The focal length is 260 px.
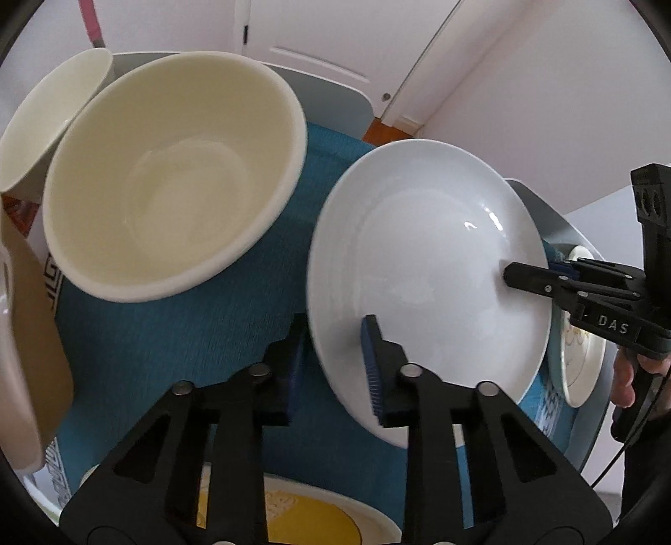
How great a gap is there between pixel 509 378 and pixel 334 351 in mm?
128

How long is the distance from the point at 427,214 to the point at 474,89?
3.096 ft

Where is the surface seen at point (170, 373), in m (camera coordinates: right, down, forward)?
(-0.109, 0.074, 0.133)

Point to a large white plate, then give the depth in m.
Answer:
(428, 260), 0.152 m

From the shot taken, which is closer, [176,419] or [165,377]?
[176,419]

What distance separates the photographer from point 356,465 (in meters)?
0.148

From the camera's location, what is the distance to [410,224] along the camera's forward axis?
0.498 ft

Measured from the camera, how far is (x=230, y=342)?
0.149 meters

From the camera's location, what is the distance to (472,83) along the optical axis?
718 millimetres

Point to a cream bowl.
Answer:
(168, 185)

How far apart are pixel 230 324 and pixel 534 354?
212 mm

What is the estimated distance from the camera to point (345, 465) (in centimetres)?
14.6

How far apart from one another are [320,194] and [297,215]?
2.4 cm

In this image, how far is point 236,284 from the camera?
6.25 inches

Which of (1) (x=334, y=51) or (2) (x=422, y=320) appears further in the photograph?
(1) (x=334, y=51)

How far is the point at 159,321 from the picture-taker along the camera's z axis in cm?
13.8

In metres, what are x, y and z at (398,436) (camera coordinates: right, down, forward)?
(0.030, 0.083, 0.099)

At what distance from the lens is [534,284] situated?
0.142m

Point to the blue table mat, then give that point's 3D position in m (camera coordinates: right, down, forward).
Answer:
[168,336], at (-0.110, 0.049, 0.138)
